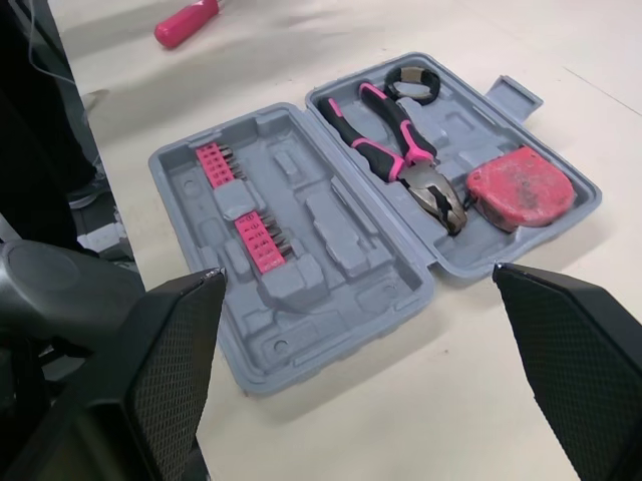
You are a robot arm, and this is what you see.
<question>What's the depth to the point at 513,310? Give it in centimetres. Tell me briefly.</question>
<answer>It's about 9.6 cm away.</answer>
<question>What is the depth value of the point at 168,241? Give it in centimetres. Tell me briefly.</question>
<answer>I'd estimate 27.2 cm.</answer>
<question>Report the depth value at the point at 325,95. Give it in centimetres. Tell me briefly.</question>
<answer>Around 32.2 cm.</answer>
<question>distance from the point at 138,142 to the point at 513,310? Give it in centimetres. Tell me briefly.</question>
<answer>Approximately 32.8 cm.</answer>
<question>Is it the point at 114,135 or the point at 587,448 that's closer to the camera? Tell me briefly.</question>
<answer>That would be the point at 587,448.</answer>
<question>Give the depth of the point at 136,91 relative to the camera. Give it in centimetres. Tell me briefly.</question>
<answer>Depth: 37.4 cm.</answer>
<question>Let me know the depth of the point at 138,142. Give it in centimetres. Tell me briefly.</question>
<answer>33.2 cm from the camera.</answer>
